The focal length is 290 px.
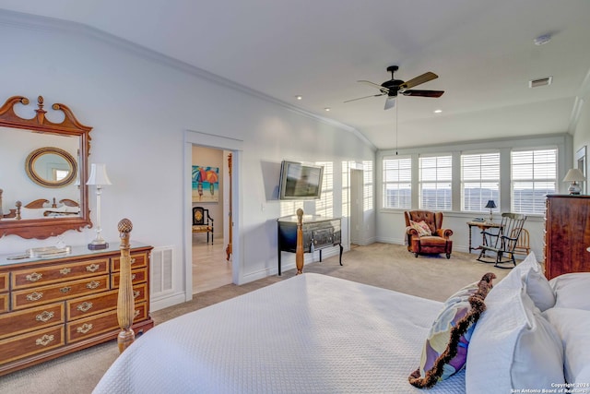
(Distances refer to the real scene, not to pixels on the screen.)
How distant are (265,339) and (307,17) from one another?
2.60 metres

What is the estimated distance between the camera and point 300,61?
3.51m

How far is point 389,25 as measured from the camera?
9.08 feet

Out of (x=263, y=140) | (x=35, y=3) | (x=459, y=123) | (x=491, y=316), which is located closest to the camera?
(x=491, y=316)

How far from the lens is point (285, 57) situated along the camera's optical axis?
3.43m

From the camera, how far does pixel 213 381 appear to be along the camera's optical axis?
3.76 ft

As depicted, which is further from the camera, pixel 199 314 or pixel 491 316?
pixel 199 314

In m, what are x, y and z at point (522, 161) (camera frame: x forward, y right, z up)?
(6.38, 4.92, 0.76)

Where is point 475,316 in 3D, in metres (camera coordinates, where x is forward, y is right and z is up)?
(1.11, 0.68, -0.45)

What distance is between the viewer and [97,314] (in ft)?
8.45

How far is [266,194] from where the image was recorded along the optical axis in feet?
16.2

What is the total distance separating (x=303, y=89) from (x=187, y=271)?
3076 mm

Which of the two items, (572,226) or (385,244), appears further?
(385,244)

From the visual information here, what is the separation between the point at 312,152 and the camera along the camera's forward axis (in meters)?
5.90

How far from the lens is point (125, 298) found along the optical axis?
1.84 metres

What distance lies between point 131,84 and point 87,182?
120 cm

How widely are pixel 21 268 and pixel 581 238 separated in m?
5.28

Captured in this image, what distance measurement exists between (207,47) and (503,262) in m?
6.44

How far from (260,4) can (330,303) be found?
2420mm

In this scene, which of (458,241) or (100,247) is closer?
(100,247)

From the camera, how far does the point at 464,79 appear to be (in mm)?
4074

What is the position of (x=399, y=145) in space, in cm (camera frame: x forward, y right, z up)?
(779, 277, 137)

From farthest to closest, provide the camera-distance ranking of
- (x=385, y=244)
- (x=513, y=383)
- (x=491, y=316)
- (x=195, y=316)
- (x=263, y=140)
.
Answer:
(x=385, y=244)
(x=263, y=140)
(x=195, y=316)
(x=491, y=316)
(x=513, y=383)
